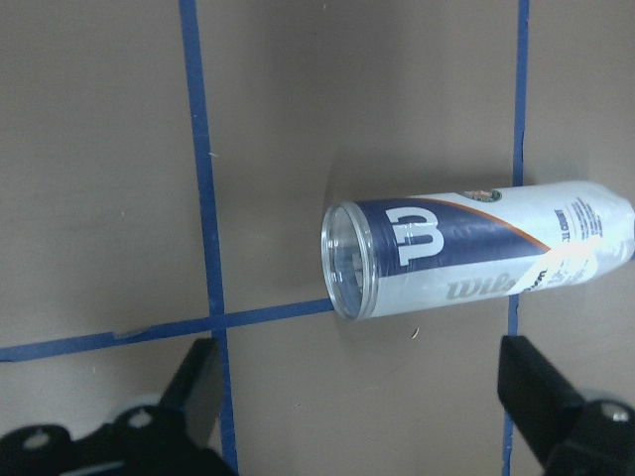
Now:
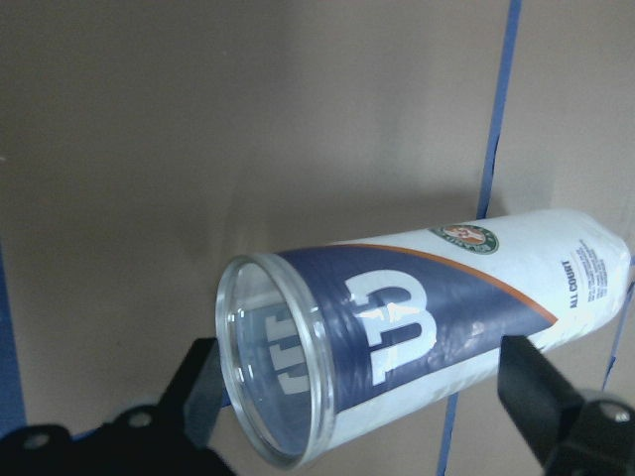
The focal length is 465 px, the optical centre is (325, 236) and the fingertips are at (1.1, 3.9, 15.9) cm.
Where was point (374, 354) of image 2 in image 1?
[400, 248]
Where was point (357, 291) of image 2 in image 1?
[392, 215]
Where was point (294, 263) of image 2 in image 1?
[360, 205]
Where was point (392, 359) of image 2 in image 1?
[412, 253]
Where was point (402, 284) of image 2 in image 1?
[422, 214]
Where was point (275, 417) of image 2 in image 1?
[352, 301]
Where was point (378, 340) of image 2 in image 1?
[403, 241]
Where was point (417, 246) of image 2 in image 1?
[438, 197]
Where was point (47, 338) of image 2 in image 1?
[234, 252]
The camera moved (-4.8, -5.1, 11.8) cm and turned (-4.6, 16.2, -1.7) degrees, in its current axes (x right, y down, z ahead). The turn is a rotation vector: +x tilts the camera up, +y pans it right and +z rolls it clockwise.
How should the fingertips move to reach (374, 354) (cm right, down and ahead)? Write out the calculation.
Match in image 1: (400, 248)
Lens distortion: small
With the camera's turn undone = (400, 248) rotated by (4.6, -16.2, 1.7) degrees = (268, 211)
Shift in y = 211 - 354 = -143 px
Pixels from centre = 211 - 236 = -25 px
Depth = (focal length * move down - pixels from centre * move ahead) / shift = (465 * (-5.1) - (-25) * 11.8) / (-143) = (-2371.5 - (-295)) / (-143) = -2076.5 / (-143) = 14.5 cm
Right of the camera = (x - centre x) * depth / focal length = (374 - 325) * 14.5 / 465 = 1.5 cm
Down from the camera = (y - centre y) * depth / focal length = (354 - 236) * 14.5 / 465 = 3.7 cm
From the fingertips = (right, down, depth) - fingertips = (1.5, 3.7, 14.5) - (1.1, 3.9, 15.9) = (0.4, -0.2, -1.4) cm
Between the fingers? yes
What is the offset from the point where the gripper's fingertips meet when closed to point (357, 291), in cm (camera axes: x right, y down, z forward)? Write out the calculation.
Match in image 1: (392, 215)
Lens distortion: small
With the camera's turn undone = (392, 215) rotated by (4.6, -16.2, 1.7) degrees = (261, 177)
Shift in y = 177 - 291 = -114 px
Pixels from centre = 177 - 236 = -59 px
Depth = (focal length * move down - pixels from centre * move ahead) / shift = (465 * (-5.1) - (-59) * 11.8) / (-114) = (-2371.5 - (-696.2)) / (-114) = -1675.3 / (-114) = 14.7 cm
Right of the camera = (x - centre x) * depth / focal length = (357 - 325) * 14.7 / 465 = 1.0 cm
Down from the camera = (y - centre y) * depth / focal length = (291 - 236) * 14.7 / 465 = 1.7 cm
From the fingertips = (right, down, depth) - fingertips = (1.0, 1.7, 14.7) - (1.1, 3.9, 15.9) = (-0.1, -2.2, -1.2) cm
Between the fingers? no
